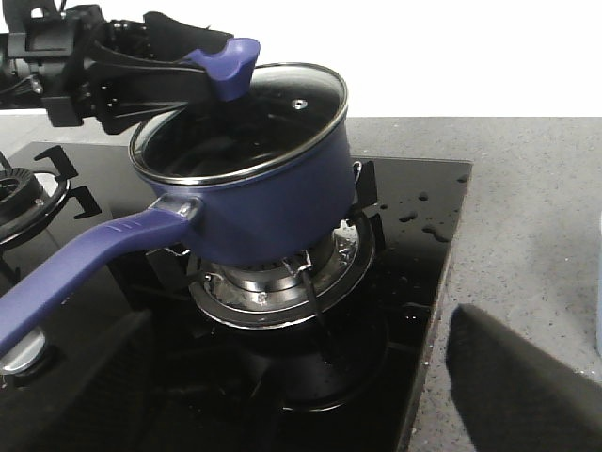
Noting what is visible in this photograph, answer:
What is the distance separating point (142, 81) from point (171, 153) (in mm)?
51

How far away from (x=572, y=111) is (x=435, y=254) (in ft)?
0.86

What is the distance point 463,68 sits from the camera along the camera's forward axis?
20.68 inches

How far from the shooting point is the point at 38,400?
7.5cm

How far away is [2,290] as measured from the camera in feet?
1.64

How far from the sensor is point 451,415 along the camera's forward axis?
29.6 centimetres

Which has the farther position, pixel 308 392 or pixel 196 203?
pixel 308 392

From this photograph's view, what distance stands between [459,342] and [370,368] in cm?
23.3

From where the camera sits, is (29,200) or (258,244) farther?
(29,200)

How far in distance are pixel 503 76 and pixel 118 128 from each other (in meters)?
0.41

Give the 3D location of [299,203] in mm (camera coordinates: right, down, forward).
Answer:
(-4, -8, 315)

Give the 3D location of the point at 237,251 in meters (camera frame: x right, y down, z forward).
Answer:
(-0.048, 0.026, 0.329)

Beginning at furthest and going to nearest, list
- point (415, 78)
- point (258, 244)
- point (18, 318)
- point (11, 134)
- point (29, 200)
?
point (11, 134) > point (29, 200) > point (415, 78) > point (258, 244) > point (18, 318)

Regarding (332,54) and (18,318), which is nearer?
(18,318)

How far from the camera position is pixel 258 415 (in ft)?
1.05

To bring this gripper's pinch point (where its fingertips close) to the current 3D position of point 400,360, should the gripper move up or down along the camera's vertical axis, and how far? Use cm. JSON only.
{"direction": "down", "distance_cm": 7.0}

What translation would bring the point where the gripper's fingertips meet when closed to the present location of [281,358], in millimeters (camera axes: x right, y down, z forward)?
(-18, 76, 234)

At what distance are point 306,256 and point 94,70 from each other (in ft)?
0.61

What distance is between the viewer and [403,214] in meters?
0.45

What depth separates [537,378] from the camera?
80mm

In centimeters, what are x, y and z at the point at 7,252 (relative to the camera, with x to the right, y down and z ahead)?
(-35.7, 4.4, 55.9)

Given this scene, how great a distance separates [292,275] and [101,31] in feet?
0.75

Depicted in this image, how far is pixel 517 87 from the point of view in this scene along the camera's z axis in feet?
1.69

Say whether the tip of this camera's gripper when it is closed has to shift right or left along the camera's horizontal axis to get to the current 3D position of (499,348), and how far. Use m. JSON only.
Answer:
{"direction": "right", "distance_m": 0.037}

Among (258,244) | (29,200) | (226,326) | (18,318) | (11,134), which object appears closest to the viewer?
(18,318)

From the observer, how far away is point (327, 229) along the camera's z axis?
34.6 cm

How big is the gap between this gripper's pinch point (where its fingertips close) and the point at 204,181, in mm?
190
